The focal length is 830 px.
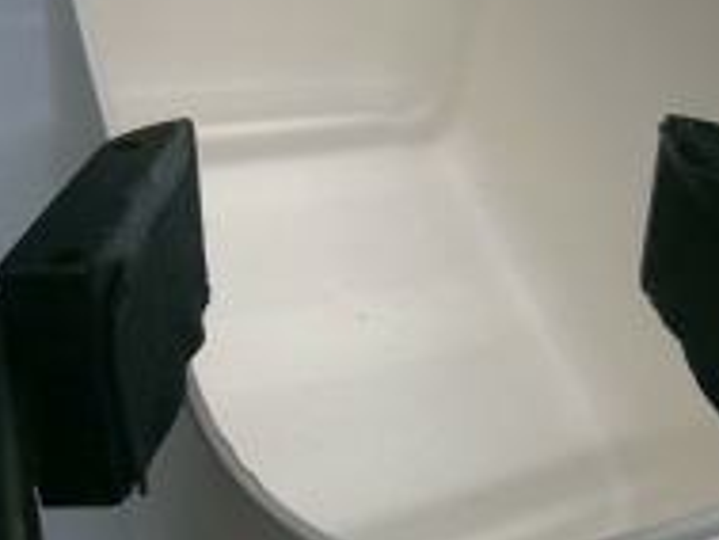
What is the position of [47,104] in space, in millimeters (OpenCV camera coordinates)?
(-126, -67, 332)

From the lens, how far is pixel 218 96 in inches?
13.53

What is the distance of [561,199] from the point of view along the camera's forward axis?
0.313 metres

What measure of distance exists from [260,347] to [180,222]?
192 millimetres

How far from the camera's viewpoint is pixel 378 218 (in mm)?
333

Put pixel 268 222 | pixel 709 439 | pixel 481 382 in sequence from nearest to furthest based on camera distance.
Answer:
1. pixel 709 439
2. pixel 481 382
3. pixel 268 222

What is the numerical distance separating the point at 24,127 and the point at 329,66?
0.129m

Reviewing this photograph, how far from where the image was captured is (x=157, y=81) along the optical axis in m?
0.331

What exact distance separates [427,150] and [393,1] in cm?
6.6

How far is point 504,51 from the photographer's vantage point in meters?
0.331

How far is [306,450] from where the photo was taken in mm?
266

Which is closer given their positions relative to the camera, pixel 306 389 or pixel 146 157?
pixel 146 157

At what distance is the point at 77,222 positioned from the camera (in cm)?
8.3

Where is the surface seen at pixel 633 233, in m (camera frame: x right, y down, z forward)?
(0.093, -0.013, 0.280)

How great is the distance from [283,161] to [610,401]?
0.518 ft

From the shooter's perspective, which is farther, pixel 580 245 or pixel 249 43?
pixel 249 43

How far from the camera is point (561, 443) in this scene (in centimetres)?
29.0

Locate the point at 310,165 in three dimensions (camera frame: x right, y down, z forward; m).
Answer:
(-0.020, -0.044, 0.342)

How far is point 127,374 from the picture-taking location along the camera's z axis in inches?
3.16

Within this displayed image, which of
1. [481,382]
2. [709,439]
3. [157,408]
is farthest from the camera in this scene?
[481,382]

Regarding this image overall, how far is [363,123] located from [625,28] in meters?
0.130

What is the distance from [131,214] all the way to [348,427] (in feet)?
0.653

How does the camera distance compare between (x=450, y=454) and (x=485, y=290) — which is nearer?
(x=450, y=454)
